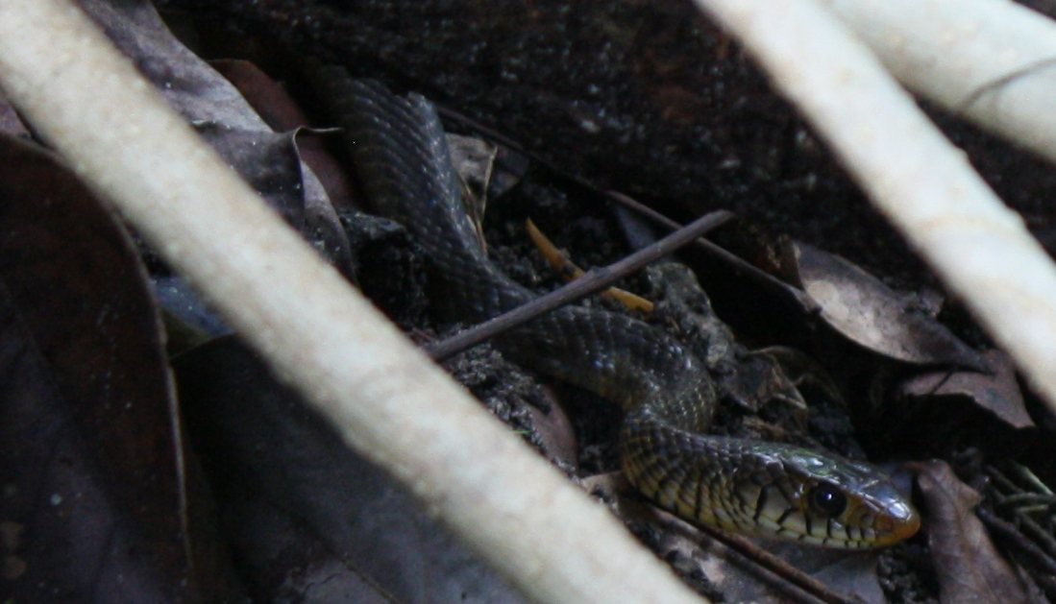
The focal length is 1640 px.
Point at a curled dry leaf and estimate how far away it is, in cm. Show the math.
Position in the image: (875, 313)
Opposite edges: (787, 264), (985, 370)
Size in the image = √((985 - 787)² + (370 - 264)²) = 225 px
Physical size ≈ 5.7 cm
Distance from the camera = focal length × physical size / size in the image = 1640 × 5.7 / 225 = 41.5 cm
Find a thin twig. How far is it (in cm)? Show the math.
Position in the image: (577, 288)
Opposite edges: (430, 356), (731, 214)
Size in the image = √((731 - 430)² + (356 - 214)²) = 333 px
Physical size ≈ 6.8 cm
Distance from the camera = focal length × physical size / size in the image = 1640 × 6.8 / 333 = 33.5 cm
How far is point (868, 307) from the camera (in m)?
0.415
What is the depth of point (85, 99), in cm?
23.3
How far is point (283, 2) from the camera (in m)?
0.304
